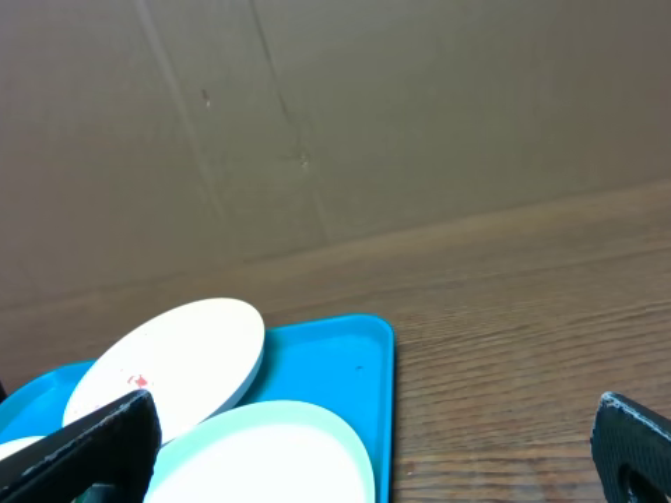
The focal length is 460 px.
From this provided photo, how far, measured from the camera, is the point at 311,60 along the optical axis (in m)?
0.556

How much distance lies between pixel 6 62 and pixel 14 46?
0.026m

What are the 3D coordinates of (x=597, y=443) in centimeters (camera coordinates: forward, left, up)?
(8.9, -5.4, -4.0)

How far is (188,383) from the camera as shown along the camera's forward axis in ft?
1.446

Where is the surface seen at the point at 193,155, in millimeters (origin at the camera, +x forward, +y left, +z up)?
(637, 192, 131)

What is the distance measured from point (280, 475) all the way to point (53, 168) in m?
0.586

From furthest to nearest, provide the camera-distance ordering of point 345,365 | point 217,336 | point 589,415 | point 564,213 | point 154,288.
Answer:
point 154,288 → point 564,213 → point 217,336 → point 345,365 → point 589,415

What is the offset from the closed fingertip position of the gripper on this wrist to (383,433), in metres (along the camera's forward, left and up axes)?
(0.215, -0.026, -0.091)

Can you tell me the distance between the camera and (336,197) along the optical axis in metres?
0.628

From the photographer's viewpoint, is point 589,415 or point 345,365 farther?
point 345,365

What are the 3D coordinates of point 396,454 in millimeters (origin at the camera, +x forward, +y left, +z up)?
(308, -42, -140)

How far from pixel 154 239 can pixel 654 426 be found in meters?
0.715

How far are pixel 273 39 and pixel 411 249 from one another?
30.7 cm

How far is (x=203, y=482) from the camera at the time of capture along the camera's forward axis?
0.329m

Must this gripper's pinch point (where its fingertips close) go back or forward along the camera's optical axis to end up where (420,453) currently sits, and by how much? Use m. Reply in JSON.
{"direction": "forward", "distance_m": 0.207}

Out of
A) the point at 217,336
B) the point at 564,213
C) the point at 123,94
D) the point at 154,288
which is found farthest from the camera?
the point at 154,288

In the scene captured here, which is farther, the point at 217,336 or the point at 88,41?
the point at 88,41

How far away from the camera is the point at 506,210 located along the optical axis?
0.591 m

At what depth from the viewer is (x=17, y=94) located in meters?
0.641

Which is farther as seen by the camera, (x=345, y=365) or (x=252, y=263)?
(x=252, y=263)

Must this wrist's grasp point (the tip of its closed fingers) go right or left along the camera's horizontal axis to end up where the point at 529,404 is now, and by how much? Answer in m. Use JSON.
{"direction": "right", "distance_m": 0.129}

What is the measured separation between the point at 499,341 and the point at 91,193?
608 millimetres

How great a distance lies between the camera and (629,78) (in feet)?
1.641

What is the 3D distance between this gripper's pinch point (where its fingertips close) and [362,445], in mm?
219

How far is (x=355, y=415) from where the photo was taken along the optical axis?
13.67 inches

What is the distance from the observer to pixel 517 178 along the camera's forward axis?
0.572 metres

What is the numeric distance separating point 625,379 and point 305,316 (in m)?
0.312
